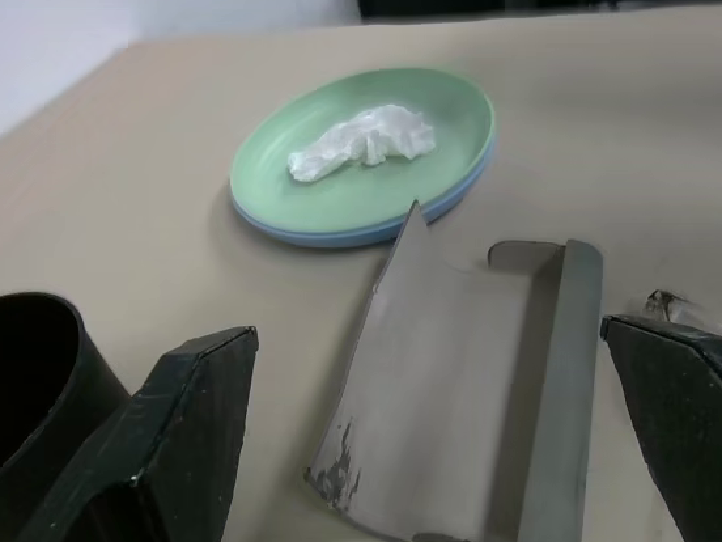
### Report the depth value at the light blue plate at x=355, y=238.
[A] 65 centimetres [B] 31 centimetres [C] 136 centimetres
[B]

### Need depth of the spot at x=372, y=199 from the camera.
[A] 16 centimetres [B] 7 centimetres [C] 33 centimetres [D] 70 centimetres
[C]

### Tell me how far into the scene the spot at x=464, y=291 sits, measured from the camera.
[A] 273 centimetres [B] 59 centimetres [C] 127 centimetres [D] 27 centimetres
[D]

### Between the spot at x=202, y=479 and the spot at x=505, y=265, which is further from where the shot was taken?
[A] the spot at x=202, y=479 [B] the spot at x=505, y=265
[B]

### What depth does the camera see the spot at x=148, y=398 at?
[A] 7 centimetres [B] 4 centimetres
[A]

### Measure how far the spot at x=372, y=199 and the light blue plate at x=355, y=238 are from each other. (in cm) Round it.
4 centimetres.

### The spot at x=472, y=355: more than 20 centimetres from the lens or not?
[A] No [B] Yes
[B]

### How far away from the viewer does the spot at x=441, y=436 sit?
[A] 22 centimetres [B] 35 centimetres
[A]

